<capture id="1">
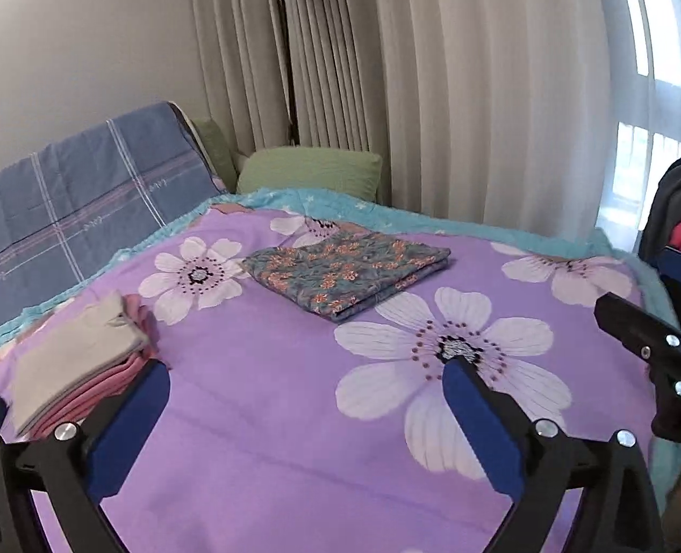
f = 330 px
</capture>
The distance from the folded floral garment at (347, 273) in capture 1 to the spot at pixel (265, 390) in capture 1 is 19.9 centimeters.
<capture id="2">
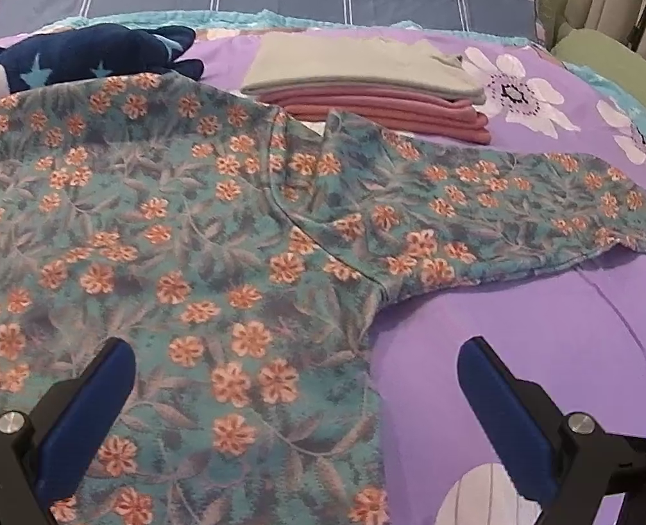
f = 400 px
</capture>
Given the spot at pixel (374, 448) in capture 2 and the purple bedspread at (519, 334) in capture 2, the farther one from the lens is the purple bedspread at (519, 334) in capture 2.
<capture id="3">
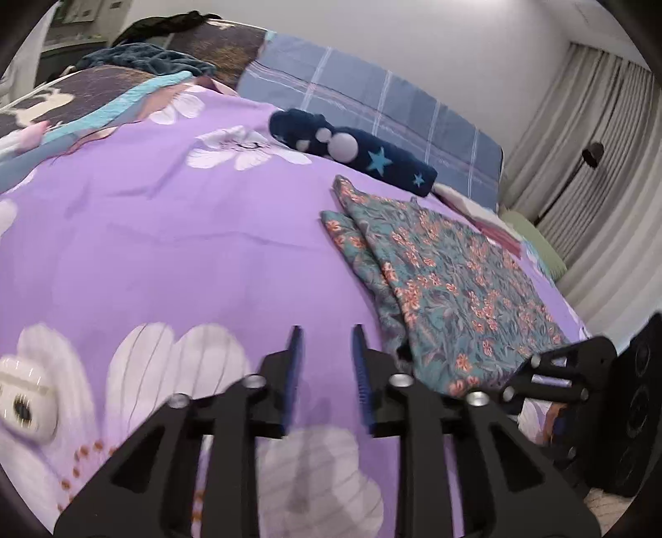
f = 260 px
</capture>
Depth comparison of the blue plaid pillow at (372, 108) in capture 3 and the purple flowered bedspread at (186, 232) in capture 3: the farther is the blue plaid pillow.
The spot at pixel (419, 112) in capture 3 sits 100.1 centimeters from the camera.
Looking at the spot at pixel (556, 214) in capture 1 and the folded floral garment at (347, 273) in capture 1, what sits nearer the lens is the folded floral garment at (347, 273) in capture 1.
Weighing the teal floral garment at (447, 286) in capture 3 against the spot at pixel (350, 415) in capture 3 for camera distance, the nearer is the spot at pixel (350, 415) in capture 3.
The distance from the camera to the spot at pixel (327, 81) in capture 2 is 30.2 centimeters.
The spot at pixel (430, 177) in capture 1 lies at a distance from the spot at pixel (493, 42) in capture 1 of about 46.4 centimeters.
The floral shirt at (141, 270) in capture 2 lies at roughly 19.7 centimeters from the camera.
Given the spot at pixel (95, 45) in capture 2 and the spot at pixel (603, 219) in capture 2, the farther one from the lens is the spot at pixel (95, 45) in capture 2.
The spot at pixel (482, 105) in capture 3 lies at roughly 114.3 centimeters from the camera.
